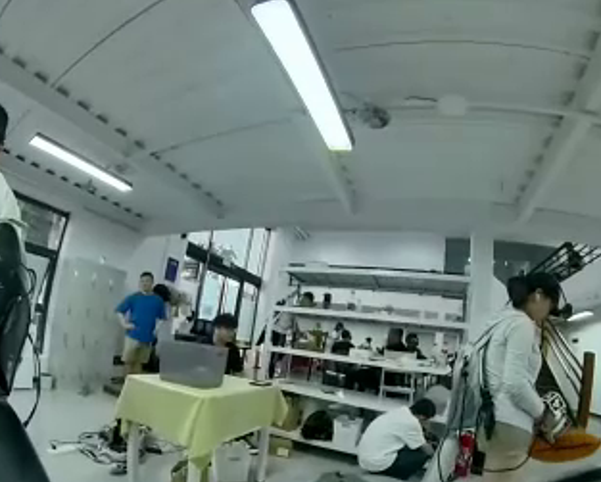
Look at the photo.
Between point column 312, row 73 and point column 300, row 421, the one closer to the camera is point column 312, row 73.
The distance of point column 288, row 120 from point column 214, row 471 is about 2.79 meters.
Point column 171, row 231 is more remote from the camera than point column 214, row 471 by 2.93 meters.
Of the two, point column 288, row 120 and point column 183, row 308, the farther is point column 183, row 308.
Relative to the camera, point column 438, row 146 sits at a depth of 2.32 meters.
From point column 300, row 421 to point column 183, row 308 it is 3.54 meters.
